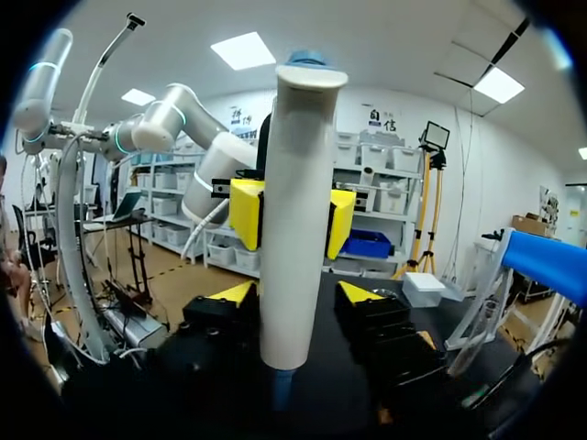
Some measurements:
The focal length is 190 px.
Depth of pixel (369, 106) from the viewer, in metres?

2.110 metres

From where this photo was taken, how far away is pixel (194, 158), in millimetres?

2223 millimetres

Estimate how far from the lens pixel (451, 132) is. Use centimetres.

182.0 centimetres

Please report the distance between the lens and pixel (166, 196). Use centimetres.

288.9 centimetres

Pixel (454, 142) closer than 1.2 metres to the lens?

no

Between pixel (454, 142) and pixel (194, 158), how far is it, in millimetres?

3483 millimetres

